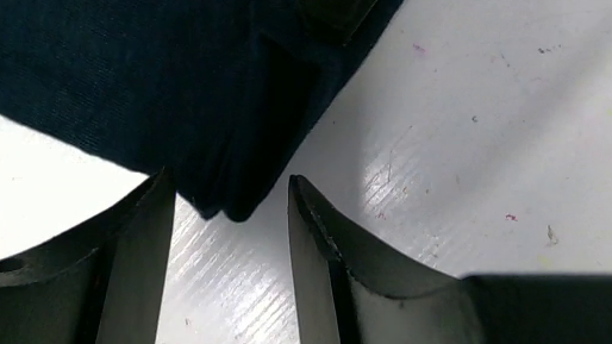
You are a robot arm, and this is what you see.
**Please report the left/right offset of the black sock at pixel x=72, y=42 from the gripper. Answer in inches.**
2.3 in left.

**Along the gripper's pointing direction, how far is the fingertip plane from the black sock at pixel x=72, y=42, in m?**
Approx. 0.047 m.

